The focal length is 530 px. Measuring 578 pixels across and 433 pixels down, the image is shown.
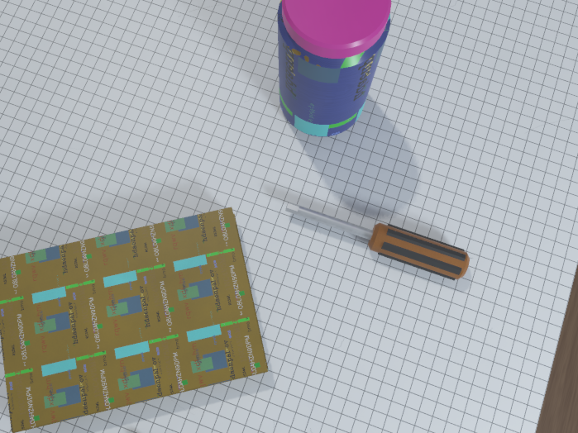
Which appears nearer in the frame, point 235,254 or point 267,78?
point 235,254

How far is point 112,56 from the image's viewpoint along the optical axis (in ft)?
1.585

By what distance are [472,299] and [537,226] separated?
0.086 m

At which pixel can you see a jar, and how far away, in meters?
(329, 50), 0.332 meters

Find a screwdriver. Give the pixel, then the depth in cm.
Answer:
(399, 245), 42.0 cm

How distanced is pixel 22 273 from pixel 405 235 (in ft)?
0.995

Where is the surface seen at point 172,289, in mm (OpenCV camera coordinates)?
(-91, 57, 411)

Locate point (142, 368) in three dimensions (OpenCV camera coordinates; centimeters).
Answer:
(-11.1, 11.5, 39.7)

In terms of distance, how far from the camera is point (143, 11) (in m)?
0.494

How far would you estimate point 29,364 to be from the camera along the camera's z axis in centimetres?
39.7

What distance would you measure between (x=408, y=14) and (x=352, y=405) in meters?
0.352

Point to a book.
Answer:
[126,319]

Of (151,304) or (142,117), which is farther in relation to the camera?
(142,117)

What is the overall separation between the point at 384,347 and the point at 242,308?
119mm

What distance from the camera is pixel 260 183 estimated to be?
1.496 feet

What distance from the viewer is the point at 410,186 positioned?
0.456m

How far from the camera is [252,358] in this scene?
15.73 inches

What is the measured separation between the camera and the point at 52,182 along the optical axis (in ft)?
1.493

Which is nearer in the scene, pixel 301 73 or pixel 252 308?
pixel 301 73

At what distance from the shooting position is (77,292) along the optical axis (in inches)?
16.15
